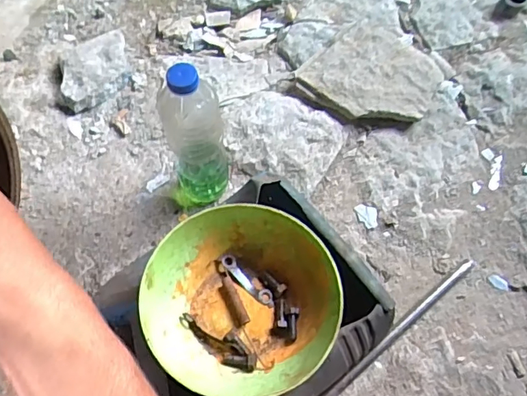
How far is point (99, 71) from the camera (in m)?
0.736
